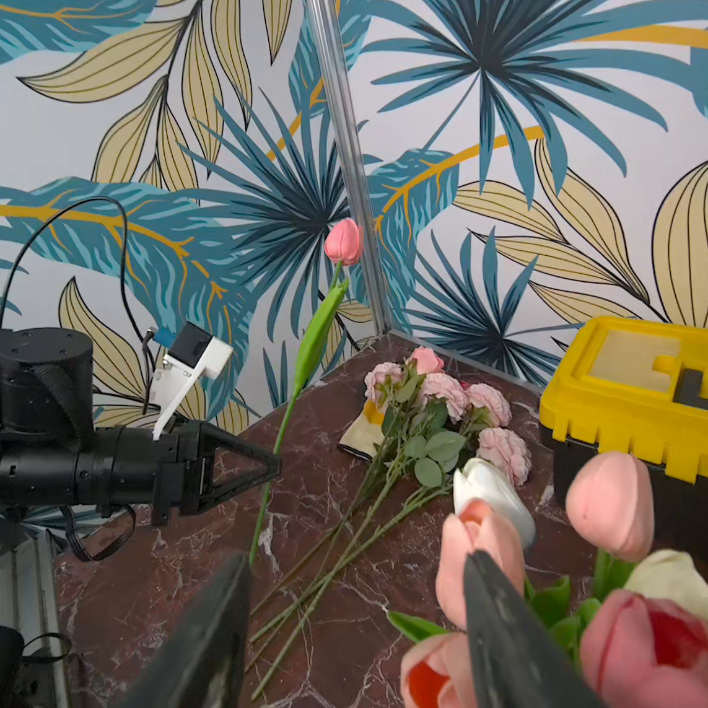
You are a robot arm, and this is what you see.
The forward distance from the fingertips along the gripper's axis to the white tulip at (663, 577) is 0.04 metres.
With the gripper as reference, the coral-pink tulip at (651, 657) sits to the right.
The off-center distance of the pink tulip at (609, 495) from the gripper centerline is 0.11 metres right.
Relative to my fingers, the white tulip at (663, 577) is on my right.
